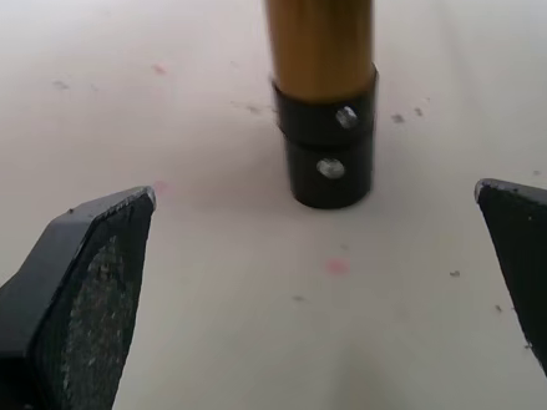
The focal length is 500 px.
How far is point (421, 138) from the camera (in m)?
0.186
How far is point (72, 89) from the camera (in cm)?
23.0
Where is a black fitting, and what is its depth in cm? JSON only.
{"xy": [327, 135], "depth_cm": 14.3}
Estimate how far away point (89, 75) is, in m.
0.239
